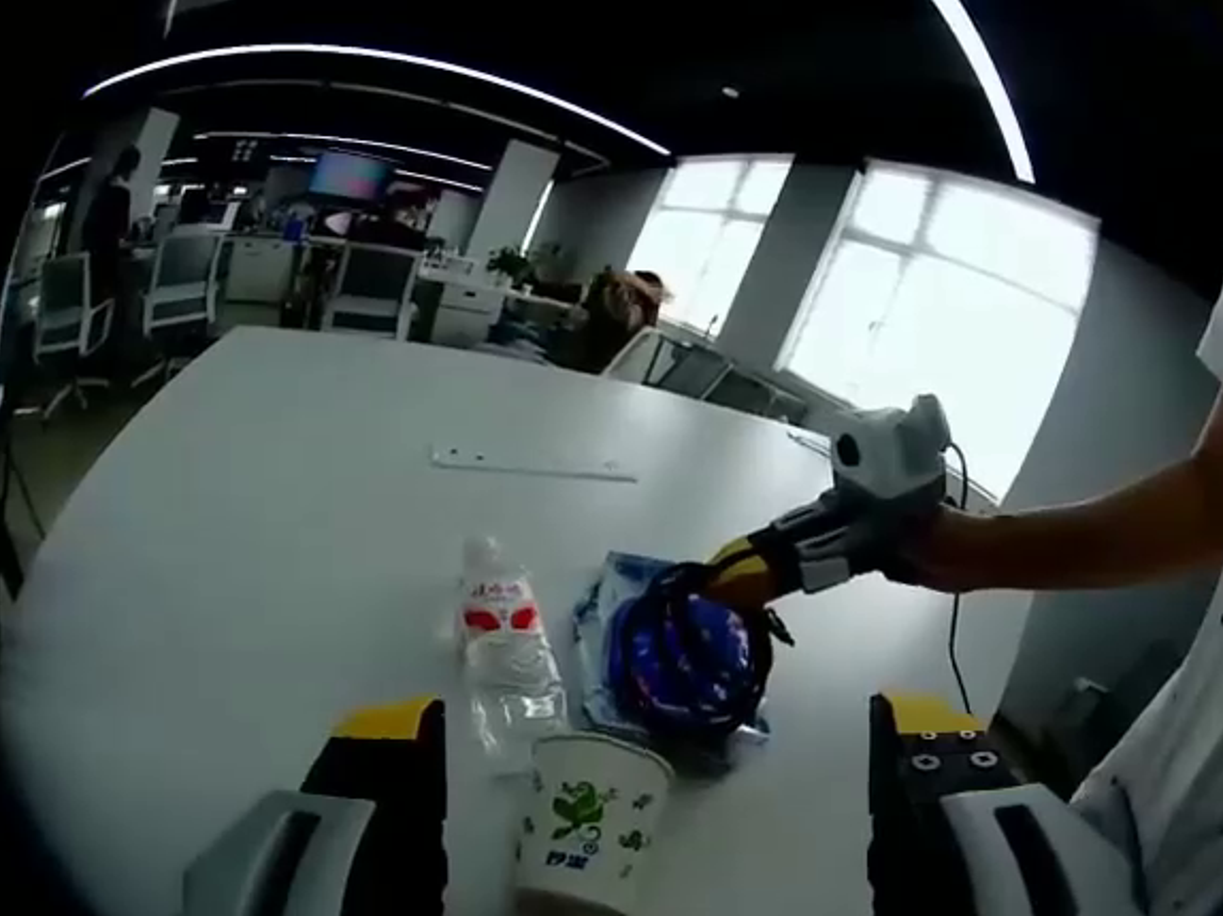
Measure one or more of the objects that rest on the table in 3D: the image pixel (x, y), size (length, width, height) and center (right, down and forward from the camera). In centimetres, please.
- white paper cup: [595, 804], [7.7, 6.2, 6.2], [-1.9, 17.2, 15.2] cm

